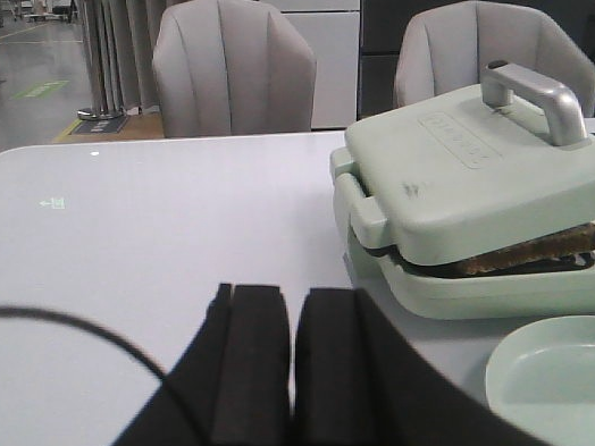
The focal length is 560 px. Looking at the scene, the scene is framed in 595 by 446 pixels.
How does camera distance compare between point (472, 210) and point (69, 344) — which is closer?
point (472, 210)

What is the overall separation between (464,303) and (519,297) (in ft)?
0.128

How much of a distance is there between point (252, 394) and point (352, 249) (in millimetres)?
384

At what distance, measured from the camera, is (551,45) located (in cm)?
130.6

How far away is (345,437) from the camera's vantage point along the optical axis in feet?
0.256

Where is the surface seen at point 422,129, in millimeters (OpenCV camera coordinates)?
(113, -84, 500)

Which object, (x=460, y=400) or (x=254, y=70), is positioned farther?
(x=254, y=70)

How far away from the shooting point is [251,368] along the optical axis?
0.285 feet

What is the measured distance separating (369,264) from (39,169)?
0.514 m

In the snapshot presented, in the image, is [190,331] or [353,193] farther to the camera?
[353,193]

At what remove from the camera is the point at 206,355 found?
0.291ft

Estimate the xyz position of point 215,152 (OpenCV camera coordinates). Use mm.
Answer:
(-122, -104, 820)

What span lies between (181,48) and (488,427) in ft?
5.390

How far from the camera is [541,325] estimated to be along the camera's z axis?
1.280 feet

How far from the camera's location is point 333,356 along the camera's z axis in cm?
9.3

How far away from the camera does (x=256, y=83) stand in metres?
1.695

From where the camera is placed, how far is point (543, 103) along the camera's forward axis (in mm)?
403

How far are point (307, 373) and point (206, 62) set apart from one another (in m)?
1.655

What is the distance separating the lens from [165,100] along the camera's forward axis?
1.547 meters

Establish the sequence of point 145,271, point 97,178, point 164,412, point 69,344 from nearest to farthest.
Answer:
point 164,412
point 69,344
point 145,271
point 97,178

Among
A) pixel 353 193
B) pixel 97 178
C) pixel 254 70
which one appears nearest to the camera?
pixel 353 193

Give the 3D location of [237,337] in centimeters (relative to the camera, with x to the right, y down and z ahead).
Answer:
(-1.0, 1.9, 9.4)

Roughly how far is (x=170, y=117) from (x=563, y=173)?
1339mm
